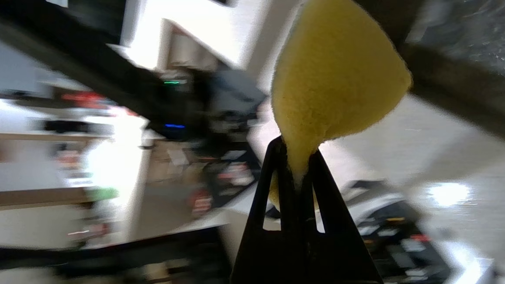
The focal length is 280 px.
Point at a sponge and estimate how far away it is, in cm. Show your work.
Location: (343, 81)
Edges: (285, 43), (358, 132)
Size in the image = √((358 − 285)² + (132 − 43)²) = 115 px
True size ≈ 4.4 cm
Depth = focal length × true size ÷ size in the image = 280 × 4.4 ÷ 115 = 10.7 cm
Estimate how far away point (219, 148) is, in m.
0.579
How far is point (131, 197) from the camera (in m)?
1.375
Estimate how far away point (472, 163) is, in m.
0.266
